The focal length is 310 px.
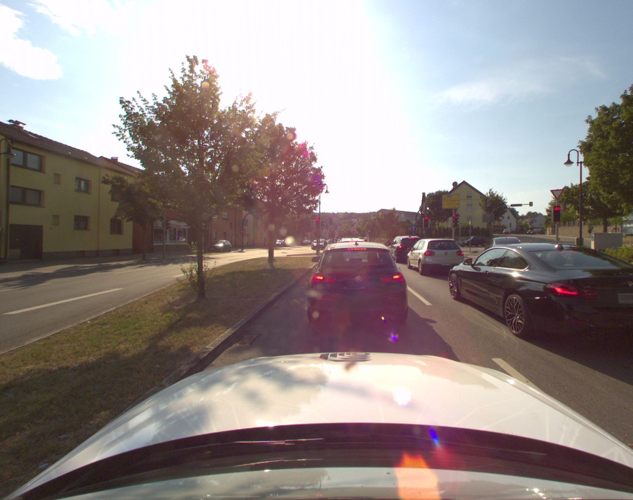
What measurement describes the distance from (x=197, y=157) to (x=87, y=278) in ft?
35.2

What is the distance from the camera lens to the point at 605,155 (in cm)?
1200

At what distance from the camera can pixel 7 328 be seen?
19.2ft

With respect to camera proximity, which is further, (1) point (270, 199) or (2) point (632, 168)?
(1) point (270, 199)

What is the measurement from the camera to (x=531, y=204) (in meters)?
46.8

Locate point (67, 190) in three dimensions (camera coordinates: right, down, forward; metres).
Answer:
(-17.11, -4.11, 22.76)

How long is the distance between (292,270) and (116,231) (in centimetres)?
2187

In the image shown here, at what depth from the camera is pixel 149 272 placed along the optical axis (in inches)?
610

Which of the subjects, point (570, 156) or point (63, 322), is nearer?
point (63, 322)

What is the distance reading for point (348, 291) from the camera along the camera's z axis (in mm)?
4945

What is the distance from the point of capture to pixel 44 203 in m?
21.3

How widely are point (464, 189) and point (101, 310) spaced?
233 ft

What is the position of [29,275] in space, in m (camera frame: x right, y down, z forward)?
(-12.73, 1.09, 15.00)

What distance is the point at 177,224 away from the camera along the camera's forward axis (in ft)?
123

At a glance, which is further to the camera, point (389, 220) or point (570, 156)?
point (389, 220)

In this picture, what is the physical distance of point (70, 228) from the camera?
2322 cm

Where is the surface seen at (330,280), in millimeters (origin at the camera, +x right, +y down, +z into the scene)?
(259, 497, 5108)

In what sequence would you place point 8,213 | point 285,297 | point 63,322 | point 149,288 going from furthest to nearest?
point 8,213
point 149,288
point 285,297
point 63,322

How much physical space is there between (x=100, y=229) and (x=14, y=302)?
790 inches

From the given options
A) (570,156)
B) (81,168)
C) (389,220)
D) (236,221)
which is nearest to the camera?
(570,156)

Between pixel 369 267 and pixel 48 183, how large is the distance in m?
24.9

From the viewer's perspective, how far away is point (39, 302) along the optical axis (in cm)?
832

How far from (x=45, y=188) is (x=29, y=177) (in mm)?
1109
